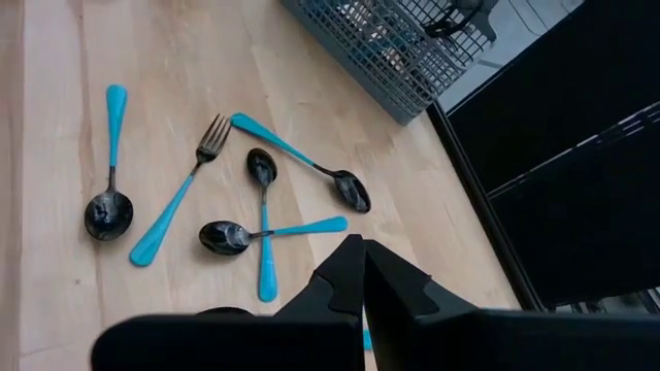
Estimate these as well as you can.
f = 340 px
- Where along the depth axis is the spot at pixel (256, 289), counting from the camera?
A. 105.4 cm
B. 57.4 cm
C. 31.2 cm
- C. 31.2 cm
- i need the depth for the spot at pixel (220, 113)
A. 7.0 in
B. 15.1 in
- B. 15.1 in
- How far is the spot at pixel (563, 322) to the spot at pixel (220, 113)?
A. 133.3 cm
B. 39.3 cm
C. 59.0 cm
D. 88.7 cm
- B. 39.3 cm
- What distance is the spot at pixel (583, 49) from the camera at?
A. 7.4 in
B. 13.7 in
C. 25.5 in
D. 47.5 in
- D. 47.5 in
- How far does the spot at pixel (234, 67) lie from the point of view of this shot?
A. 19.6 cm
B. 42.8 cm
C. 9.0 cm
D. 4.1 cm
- B. 42.8 cm
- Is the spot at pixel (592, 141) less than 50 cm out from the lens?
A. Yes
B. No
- B. No
